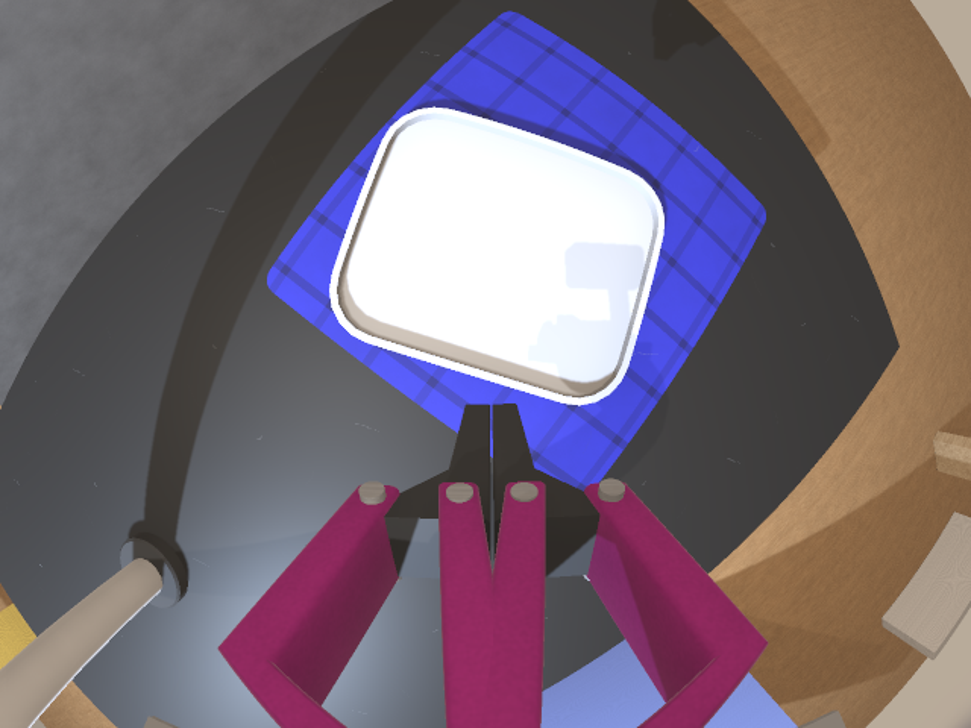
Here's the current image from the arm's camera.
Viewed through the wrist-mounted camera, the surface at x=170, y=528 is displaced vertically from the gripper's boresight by 23.9cm down.
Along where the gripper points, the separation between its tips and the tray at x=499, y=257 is 26.6cm.
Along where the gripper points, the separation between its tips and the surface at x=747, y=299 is 27.8cm.
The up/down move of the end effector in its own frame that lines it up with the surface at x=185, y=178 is 9.7cm up.
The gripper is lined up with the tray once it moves 0.9cm right and 0.0cm up.
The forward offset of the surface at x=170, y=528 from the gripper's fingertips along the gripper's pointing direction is 15.4cm.
